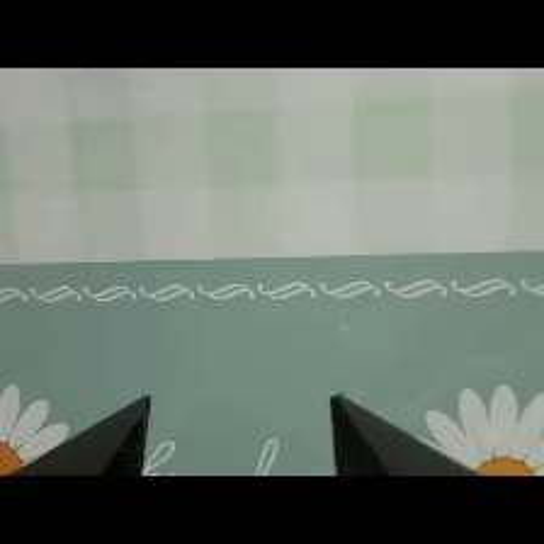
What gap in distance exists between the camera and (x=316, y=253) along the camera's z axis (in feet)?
1.021

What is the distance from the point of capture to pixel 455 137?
0.288m

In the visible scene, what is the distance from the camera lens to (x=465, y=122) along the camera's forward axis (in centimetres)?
28.6

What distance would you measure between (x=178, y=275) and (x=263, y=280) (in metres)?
0.050

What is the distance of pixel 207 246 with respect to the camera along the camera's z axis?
0.320 metres

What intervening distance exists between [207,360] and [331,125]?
150 millimetres

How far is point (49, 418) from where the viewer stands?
354 mm

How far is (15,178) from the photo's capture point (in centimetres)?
33.0

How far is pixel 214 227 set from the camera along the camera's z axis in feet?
1.042

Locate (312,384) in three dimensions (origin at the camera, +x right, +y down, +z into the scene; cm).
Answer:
(4.4, 4.7, 32.3)

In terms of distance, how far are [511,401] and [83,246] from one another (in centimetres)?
26.0

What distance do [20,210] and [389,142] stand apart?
0.216 m

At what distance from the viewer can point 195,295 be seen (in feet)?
1.073

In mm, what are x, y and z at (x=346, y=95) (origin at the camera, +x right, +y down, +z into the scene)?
(58, -109, 292)

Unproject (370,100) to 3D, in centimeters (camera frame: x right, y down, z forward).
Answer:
(7.0, -10.6, 29.1)

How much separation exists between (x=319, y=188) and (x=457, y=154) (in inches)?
2.85

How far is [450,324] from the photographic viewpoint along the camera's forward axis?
30.7 cm

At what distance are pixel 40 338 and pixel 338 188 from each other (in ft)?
0.662
